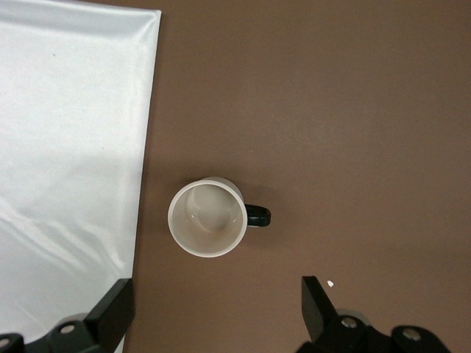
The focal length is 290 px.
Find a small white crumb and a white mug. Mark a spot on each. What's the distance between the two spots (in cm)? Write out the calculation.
Small white crumb: at (330, 282), depth ~ 43.2 cm
White mug: at (207, 218), depth ~ 42.7 cm
Difference across the image ~ 21.0 cm
Depth difference = 43.2 - 42.7 = 0.5 cm
Straight-line distance = sqrt(difference across the image**2 + depth difference**2) = sqrt(21.0**2 + 0.5**2) = 21.0 cm
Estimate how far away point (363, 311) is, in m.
0.43
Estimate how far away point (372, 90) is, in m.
0.40
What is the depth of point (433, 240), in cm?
42.1
